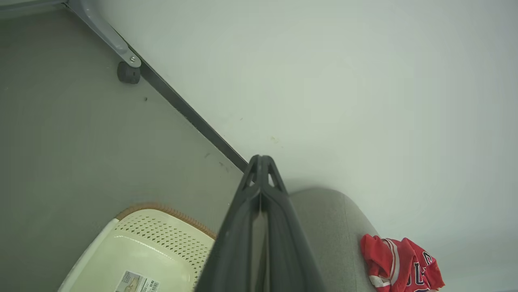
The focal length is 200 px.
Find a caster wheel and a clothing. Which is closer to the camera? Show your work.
Caster wheel: at (128, 73), depth ≈ 50.0 cm
Clothing: at (403, 269), depth ≈ 43.9 cm
Depths: 43.9 < 50.0
Closer to the camera: clothing
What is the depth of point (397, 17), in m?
0.381
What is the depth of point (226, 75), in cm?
53.2
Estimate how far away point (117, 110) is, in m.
0.479
